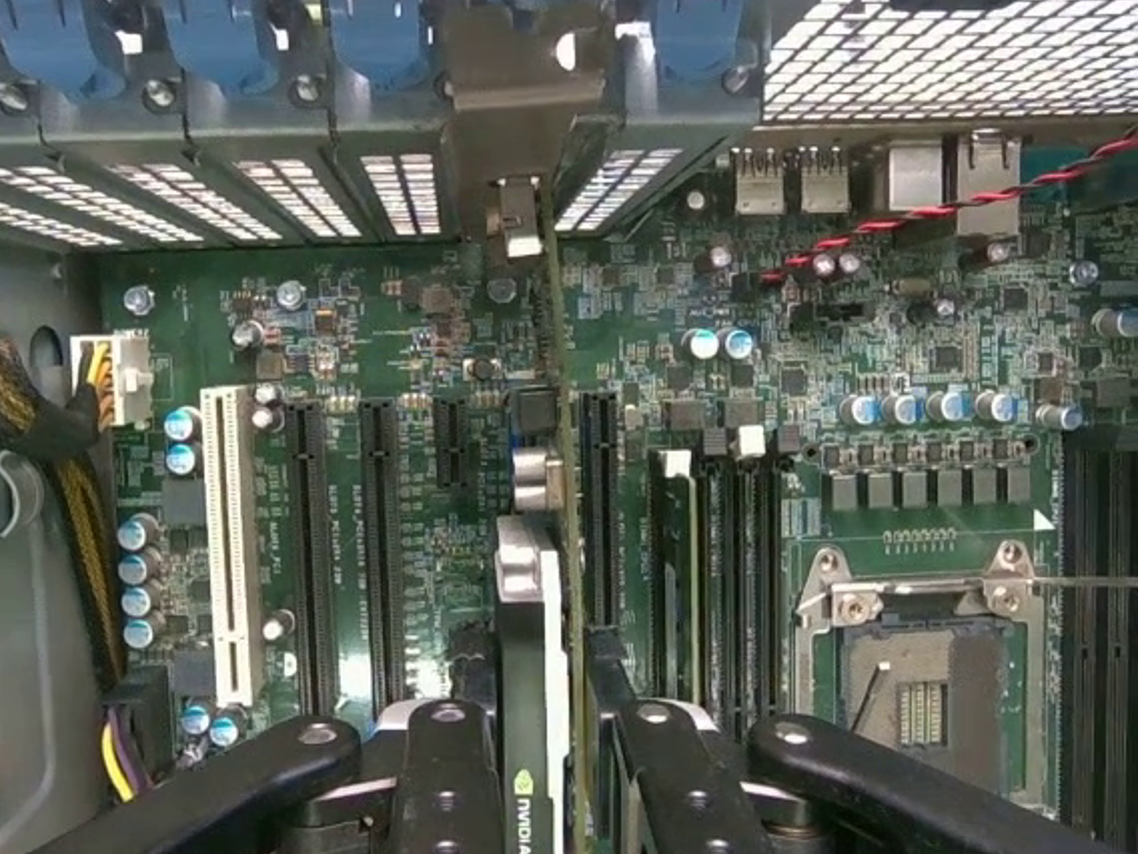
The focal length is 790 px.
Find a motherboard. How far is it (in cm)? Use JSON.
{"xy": [820, 456], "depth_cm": 22.8}
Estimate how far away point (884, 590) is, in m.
0.228
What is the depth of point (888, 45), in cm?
14.0
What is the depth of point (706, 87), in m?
0.113
